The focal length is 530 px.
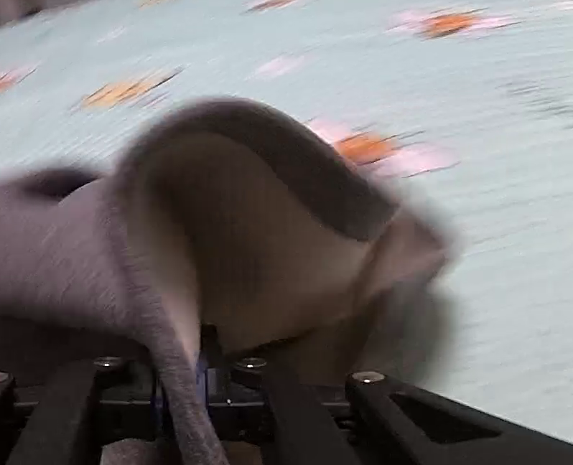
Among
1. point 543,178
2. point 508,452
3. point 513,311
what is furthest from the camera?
point 543,178

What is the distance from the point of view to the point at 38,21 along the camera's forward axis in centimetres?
123.0

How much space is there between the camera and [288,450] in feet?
0.229

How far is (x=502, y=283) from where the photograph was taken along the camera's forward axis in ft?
1.008

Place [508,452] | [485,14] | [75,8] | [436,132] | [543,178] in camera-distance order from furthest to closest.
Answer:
[75,8] → [485,14] → [436,132] → [543,178] → [508,452]

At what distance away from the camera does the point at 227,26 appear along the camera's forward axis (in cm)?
83.0

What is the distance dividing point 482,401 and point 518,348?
0.135ft

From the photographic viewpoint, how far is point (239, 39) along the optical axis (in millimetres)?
766

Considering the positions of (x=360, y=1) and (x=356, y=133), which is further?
(x=360, y=1)

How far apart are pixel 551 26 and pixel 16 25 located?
1303mm

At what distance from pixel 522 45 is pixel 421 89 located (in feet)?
0.623

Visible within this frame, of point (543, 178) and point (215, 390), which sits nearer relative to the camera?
point (215, 390)

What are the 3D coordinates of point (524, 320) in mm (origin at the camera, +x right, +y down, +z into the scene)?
(136, 49, 282)

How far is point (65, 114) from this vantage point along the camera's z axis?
632mm

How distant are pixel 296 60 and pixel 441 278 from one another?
421 mm

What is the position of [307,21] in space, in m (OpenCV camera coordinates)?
(0.041, -0.323, 0.789)

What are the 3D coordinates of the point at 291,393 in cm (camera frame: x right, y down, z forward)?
(0.2, 2.8, 9.0)

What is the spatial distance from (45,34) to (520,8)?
3.201ft

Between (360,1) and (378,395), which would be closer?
(378,395)

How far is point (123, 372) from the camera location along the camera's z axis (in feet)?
0.321

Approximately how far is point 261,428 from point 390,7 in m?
0.829

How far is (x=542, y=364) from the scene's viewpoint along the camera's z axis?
255 mm

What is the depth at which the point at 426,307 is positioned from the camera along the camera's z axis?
300mm
